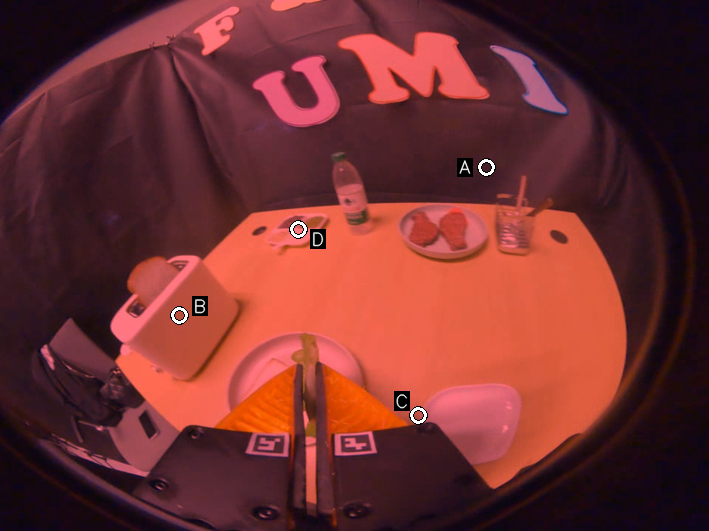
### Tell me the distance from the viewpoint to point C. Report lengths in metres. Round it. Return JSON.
{"estimate_m": 0.25}

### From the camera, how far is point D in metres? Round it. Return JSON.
{"estimate_m": 0.66}

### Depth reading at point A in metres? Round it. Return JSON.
{"estimate_m": 0.63}

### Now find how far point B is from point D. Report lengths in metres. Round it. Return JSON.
{"estimate_m": 0.43}

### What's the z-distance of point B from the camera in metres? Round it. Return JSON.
{"estimate_m": 0.30}

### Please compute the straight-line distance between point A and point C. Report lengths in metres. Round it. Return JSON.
{"estimate_m": 0.76}

